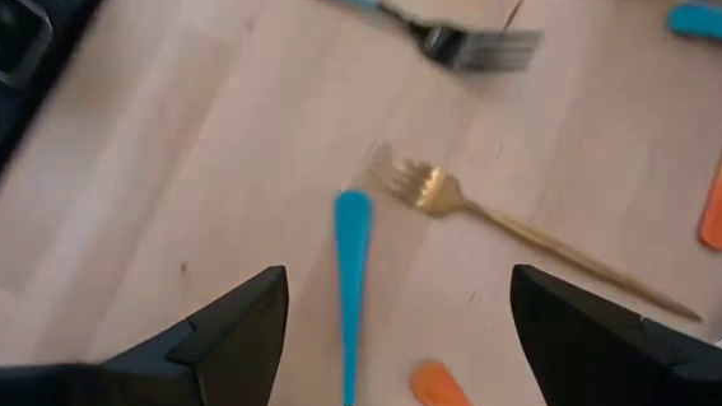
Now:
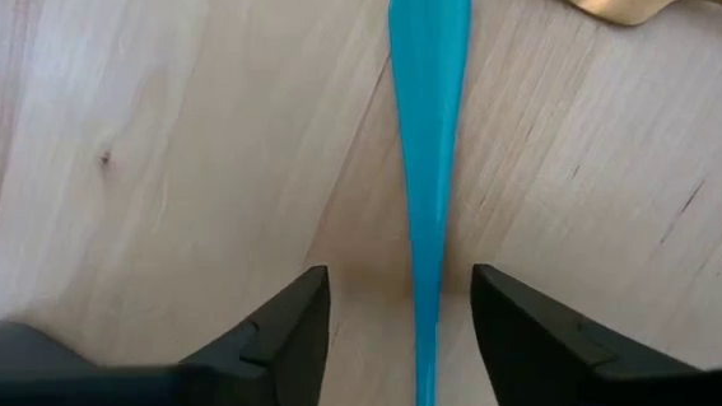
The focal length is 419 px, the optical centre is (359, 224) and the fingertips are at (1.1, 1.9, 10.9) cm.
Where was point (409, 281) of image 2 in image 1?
[343, 330]
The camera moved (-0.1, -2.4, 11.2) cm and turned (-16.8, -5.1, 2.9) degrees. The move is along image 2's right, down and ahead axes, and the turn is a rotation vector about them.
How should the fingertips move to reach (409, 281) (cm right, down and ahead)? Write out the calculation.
In image 1: (343, 330)
Lens distortion: small
With the camera's turn undone = (343, 330) rotated by (16.8, 5.1, -2.9) degrees = (383, 205)
Parallax in y = 205 − 281 = -76 px
Pixels from centre = 205 − 224 = -19 px
Depth = (focal length × move down − pixels from centre × move ahead) ÷ parallax = (419 × (-2.4) − (-19) × 11.2) ÷ (-76) = (-1005.6 − (-212.8)) ÷ (-76) = -792.8 ÷ (-76) = 10.4 cm
Right of the camera = (x − centre x) × depth ÷ focal length = (409 − 359) × 10.4 ÷ 419 = 1.2 cm
Down from the camera = (y − centre y) × depth ÷ focal length = (281 − 224) × 10.4 ÷ 419 = 1.4 cm
Offset = (right, down, depth) − fingertips = (1.2, 1.4, 10.4) − (1.1, 1.9, 10.9) = (0.1, -0.5, -0.5) cm
Is that point where the fingertips would close? yes
